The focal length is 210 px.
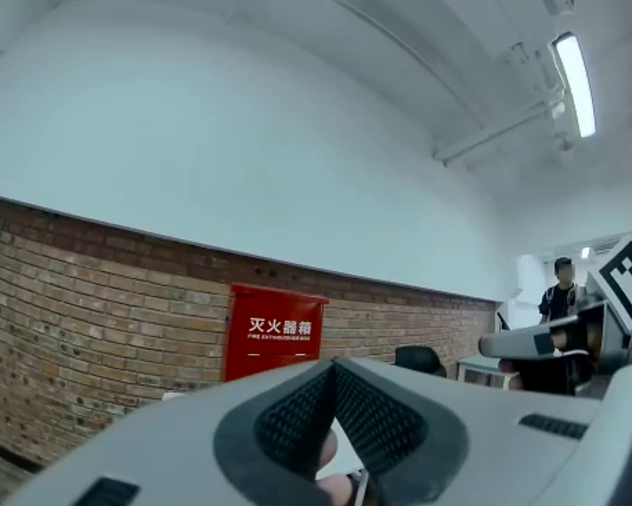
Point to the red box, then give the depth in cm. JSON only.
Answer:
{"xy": [273, 332], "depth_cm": 65.3}

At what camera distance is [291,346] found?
0.673 meters

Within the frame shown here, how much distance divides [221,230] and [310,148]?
66.6 cm

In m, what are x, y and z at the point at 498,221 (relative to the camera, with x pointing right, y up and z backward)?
(2.769, 0.485, -2.496)

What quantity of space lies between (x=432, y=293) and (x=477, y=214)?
4.443 feet

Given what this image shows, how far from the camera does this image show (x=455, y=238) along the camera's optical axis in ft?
5.612

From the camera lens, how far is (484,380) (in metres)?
1.900

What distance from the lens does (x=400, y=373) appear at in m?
0.087

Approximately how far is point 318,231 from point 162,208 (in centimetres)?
71.6

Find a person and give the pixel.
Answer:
(564, 303)

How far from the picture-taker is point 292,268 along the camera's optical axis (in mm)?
1088

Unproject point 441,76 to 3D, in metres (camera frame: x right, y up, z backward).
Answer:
(1.059, 1.552, -1.299)

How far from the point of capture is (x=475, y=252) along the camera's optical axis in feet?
6.189

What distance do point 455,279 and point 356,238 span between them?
3.771ft

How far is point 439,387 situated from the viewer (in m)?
0.068

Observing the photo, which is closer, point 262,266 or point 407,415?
point 407,415

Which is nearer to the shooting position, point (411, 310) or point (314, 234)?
point (314, 234)

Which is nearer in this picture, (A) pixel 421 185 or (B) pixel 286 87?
(B) pixel 286 87

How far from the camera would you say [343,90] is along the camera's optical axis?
1.324m
